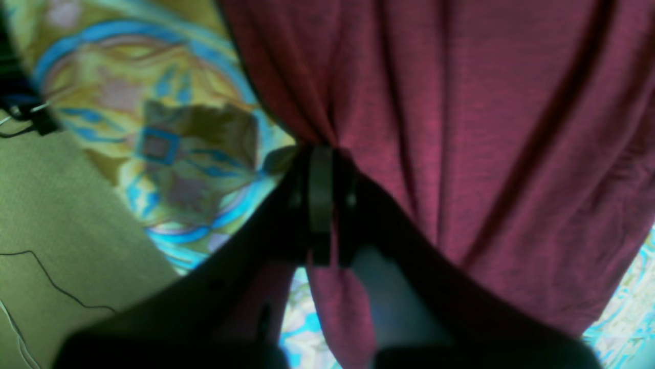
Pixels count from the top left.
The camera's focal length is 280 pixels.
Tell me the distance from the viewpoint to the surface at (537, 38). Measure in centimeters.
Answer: 13.5 cm
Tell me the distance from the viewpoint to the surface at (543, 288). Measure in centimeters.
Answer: 17.8 cm
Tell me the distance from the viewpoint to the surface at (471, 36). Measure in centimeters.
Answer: 12.7 cm
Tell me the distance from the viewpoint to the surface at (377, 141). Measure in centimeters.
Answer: 12.7 cm
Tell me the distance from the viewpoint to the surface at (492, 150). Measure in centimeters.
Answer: 15.0 cm
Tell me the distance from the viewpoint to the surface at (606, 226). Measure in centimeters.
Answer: 17.4 cm
